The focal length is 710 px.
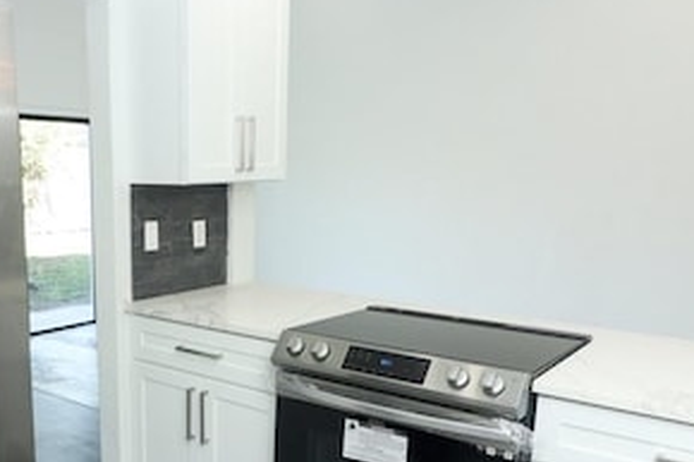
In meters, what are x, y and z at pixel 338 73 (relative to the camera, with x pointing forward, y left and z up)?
(4.90, 0.10, 1.01)

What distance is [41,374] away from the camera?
481cm

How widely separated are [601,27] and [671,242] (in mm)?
1128

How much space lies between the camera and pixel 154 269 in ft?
9.90

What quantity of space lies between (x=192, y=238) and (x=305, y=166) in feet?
6.48

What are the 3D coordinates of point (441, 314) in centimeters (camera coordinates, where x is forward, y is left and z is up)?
(282, -34, -33)

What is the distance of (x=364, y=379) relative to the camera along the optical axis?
2.22 m

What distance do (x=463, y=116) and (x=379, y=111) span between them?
55cm

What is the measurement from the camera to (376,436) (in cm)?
220

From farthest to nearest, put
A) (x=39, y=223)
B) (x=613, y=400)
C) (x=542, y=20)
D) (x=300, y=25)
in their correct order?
(x=39, y=223) > (x=300, y=25) > (x=542, y=20) > (x=613, y=400)

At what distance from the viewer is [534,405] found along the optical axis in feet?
6.80

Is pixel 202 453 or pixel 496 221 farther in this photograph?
pixel 496 221

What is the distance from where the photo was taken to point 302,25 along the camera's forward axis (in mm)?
5021

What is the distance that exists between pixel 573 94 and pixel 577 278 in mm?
960

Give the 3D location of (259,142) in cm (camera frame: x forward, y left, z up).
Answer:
(314, 39, 38)

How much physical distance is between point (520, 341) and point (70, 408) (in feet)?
9.62

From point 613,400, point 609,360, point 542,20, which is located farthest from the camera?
point 542,20

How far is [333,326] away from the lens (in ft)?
8.22

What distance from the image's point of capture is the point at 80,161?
6.26 meters

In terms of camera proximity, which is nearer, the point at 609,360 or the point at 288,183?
the point at 609,360

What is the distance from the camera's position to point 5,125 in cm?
147

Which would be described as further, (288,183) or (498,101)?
(288,183)

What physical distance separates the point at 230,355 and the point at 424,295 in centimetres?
226
